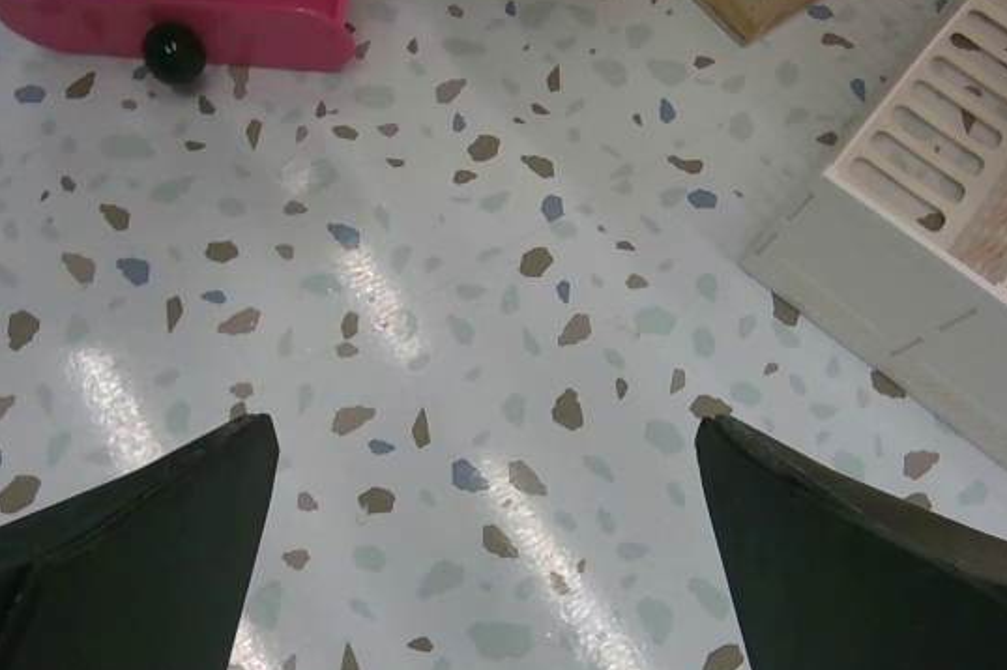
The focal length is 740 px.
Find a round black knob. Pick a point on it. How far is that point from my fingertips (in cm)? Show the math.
Where the fingertips would meet: pixel (483, 433), depth ≈ 14.9 cm
Round black knob: pixel (173, 51), depth ≈ 36.0 cm
Ahead = object depth − fingertip depth = 36.0 − 14.9 = 21.1 cm
Right of the fingertips ≈ -15.5 cm
Down from the fingertips ≈ -16.2 cm
Straight-line distance = √(ahead² + right² + down²) = √(21.1² + (-15.5)² + (-16.2)²) = 30.8 cm
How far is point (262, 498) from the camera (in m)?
0.14
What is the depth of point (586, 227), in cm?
38.2
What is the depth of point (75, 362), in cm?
34.0
